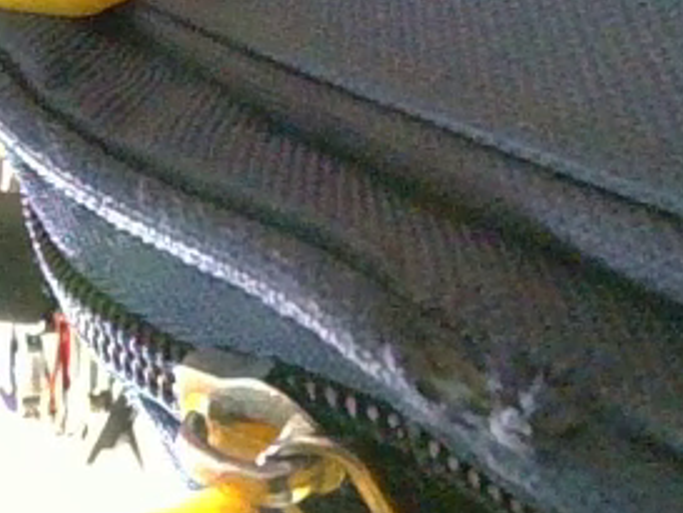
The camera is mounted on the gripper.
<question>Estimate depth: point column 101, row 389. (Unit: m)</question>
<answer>0.440 m</answer>
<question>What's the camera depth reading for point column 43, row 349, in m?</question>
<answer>0.500 m</answer>
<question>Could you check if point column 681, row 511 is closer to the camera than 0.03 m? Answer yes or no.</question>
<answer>no</answer>
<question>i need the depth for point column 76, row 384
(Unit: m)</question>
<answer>0.466 m</answer>
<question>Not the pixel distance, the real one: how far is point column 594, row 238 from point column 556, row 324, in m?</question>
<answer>0.007 m</answer>
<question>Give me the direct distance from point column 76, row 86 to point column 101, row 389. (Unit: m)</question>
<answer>0.362 m</answer>
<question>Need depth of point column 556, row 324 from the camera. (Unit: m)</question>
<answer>0.072 m</answer>
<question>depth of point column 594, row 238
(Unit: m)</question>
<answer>0.072 m</answer>
